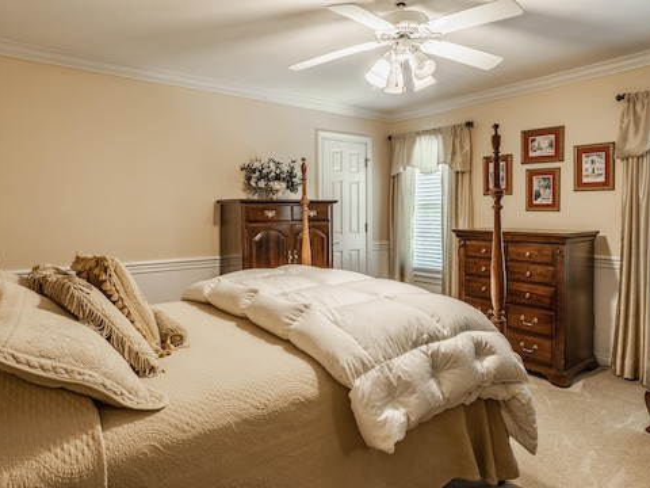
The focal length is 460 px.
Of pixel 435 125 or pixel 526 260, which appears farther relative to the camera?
pixel 435 125

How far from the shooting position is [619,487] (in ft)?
7.05

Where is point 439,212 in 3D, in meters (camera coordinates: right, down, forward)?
(1.31, -0.36, 5.21)

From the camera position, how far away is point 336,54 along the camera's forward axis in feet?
9.27

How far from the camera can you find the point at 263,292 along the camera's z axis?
224cm

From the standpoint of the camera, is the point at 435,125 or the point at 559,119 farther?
the point at 435,125

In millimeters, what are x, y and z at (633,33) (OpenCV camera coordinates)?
(2104, -1437, 3069)

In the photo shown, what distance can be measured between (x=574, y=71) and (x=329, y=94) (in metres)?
2.28

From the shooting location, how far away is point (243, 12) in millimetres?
2842

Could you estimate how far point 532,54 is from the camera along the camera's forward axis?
3.52m

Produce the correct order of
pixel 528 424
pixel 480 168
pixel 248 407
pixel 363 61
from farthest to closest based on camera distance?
pixel 480 168 → pixel 363 61 → pixel 528 424 → pixel 248 407

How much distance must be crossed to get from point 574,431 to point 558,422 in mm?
143

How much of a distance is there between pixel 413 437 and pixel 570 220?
3.07 m

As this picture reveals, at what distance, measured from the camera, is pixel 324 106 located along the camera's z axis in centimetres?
513

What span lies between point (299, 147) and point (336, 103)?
0.69 meters

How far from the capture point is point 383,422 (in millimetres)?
1553

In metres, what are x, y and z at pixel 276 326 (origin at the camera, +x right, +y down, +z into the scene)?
(-0.19, 0.33, 1.89)

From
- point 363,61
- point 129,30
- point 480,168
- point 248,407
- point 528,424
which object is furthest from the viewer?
point 480,168

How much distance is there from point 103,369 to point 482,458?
1635mm

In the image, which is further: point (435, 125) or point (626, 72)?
point (435, 125)

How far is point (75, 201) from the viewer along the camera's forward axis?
3.76 m

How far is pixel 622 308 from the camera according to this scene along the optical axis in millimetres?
3605

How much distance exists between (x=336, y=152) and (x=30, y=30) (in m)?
3.01
